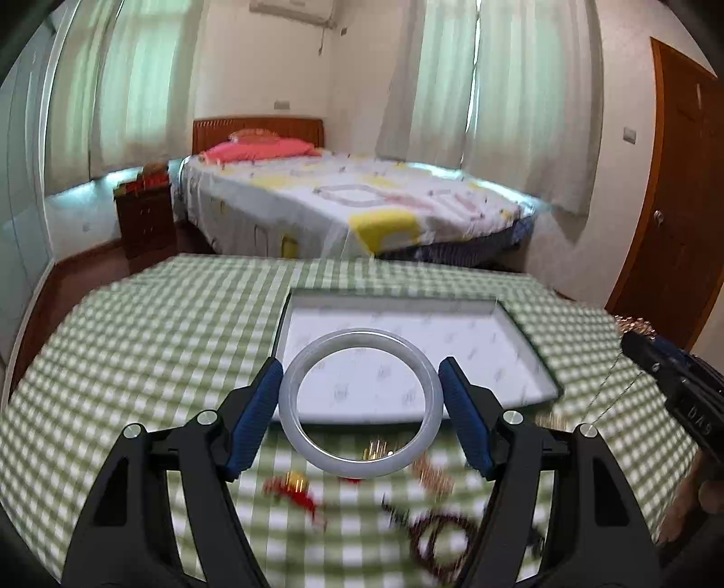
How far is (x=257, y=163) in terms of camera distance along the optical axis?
161.9cm

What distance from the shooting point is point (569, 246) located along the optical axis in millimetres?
1381

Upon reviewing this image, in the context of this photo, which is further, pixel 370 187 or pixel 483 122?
pixel 483 122

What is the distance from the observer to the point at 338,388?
0.291 meters

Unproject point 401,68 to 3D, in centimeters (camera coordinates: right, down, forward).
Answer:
(31.1, -174.1, 164.3)

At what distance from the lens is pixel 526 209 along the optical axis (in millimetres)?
1444

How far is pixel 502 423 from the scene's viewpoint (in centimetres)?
6.7

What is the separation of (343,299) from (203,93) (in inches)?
98.62

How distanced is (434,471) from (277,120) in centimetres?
287.6

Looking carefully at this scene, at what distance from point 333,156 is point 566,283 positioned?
6.702 feet

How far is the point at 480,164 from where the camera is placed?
1.580m

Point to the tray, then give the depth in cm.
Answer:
(521, 330), 35.8 cm

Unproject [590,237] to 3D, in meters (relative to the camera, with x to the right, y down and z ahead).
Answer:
(1.404, -0.334, 1.255)

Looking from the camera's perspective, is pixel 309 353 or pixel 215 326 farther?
pixel 215 326

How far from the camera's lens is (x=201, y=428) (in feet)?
0.207

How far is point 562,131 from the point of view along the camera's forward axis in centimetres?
109.7

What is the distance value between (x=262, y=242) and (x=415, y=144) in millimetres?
1528

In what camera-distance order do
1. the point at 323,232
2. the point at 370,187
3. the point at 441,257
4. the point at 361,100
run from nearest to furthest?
the point at 323,232
the point at 441,257
the point at 370,187
the point at 361,100
